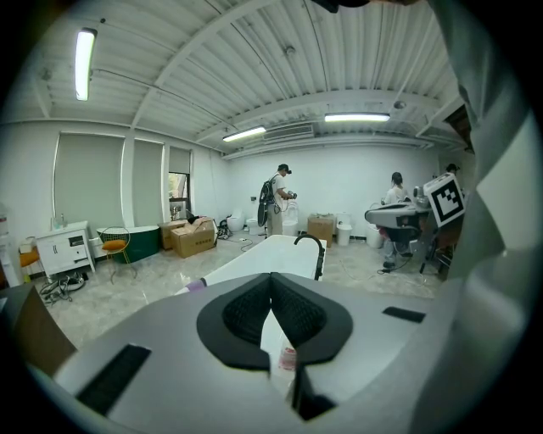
How much farther away does the point at 337,224 sit than the point at 354,260 (centimeters)? Number only.
94
In three-dimensional space, how far apart are the point at 272,183 and the point at 190,192 (centimeters)? Number only.
247
Would the point at 190,192 be farther from the viewpoint than the point at 277,216?
yes
Checking: how far is the point at 207,195 from my camera right now (centimeters)? Number only.
357
